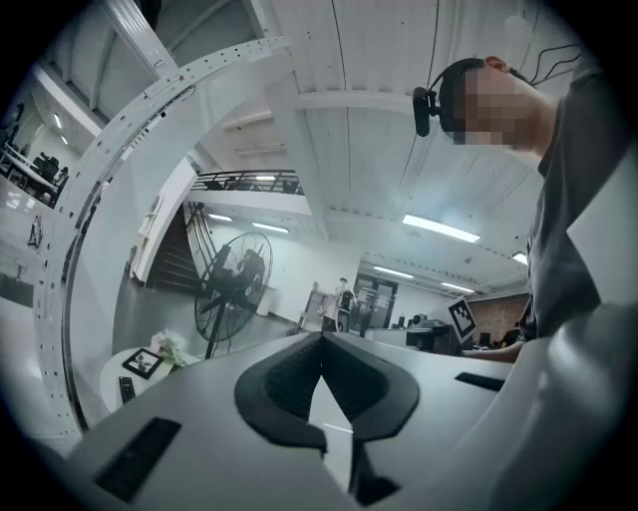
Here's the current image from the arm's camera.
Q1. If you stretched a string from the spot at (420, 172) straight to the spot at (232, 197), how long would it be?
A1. 4.05 metres

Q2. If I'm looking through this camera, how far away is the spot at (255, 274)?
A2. 1.05 metres

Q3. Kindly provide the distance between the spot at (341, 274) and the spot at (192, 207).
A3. 4.89 metres

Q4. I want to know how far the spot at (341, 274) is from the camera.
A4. 3.64 metres

